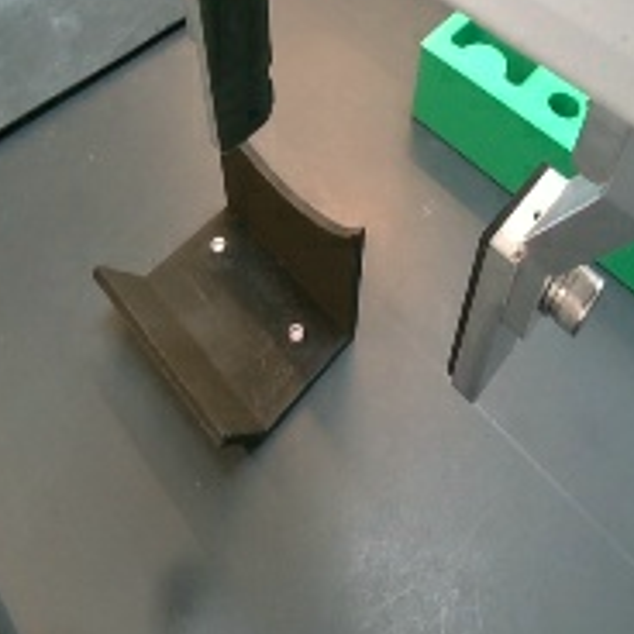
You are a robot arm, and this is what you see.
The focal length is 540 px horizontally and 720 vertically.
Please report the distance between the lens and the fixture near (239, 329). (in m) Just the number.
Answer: 0.336
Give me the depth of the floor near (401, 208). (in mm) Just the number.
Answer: 394
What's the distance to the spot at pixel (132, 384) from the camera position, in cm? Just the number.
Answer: 32.7
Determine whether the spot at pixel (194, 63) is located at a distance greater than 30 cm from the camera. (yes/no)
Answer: Yes
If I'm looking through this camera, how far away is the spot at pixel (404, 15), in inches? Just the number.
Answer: 19.9
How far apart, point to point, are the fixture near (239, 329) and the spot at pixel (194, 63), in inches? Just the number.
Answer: 8.8
